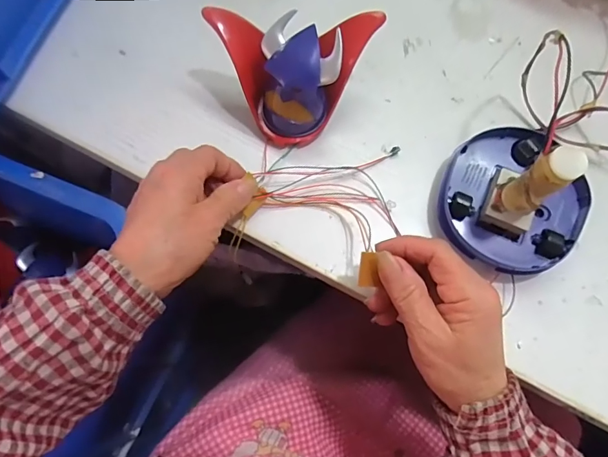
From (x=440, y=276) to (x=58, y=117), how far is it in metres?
0.325

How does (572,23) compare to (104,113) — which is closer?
(104,113)

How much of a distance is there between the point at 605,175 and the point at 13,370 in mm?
434

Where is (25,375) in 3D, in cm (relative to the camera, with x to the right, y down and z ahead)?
(-13.6, 7.1, 21.2)

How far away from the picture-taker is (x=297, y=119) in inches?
13.75

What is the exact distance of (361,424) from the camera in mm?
464

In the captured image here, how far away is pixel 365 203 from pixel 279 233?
0.073m

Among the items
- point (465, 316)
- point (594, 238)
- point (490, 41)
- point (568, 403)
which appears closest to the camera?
point (465, 316)

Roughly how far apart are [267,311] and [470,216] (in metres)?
0.746

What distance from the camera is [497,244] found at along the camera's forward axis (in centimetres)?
32.4

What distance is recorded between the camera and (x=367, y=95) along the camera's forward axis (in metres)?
0.382

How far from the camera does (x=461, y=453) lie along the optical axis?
0.901ft

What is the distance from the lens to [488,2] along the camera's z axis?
0.420 metres

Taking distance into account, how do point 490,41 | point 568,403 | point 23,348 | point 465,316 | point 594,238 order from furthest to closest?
point 490,41, point 594,238, point 568,403, point 465,316, point 23,348

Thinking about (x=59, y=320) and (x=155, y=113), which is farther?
(x=155, y=113)

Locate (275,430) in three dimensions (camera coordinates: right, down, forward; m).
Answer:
(-0.028, 0.195, 0.418)

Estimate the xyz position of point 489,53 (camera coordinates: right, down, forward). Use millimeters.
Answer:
(170, -161, 400)

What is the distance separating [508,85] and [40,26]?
411 millimetres

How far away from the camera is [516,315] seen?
32.6 cm

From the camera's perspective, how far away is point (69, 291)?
0.232 m

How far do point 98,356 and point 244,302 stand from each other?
0.781 metres

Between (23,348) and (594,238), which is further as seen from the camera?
(594,238)

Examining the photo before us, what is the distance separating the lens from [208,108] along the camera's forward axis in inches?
14.70
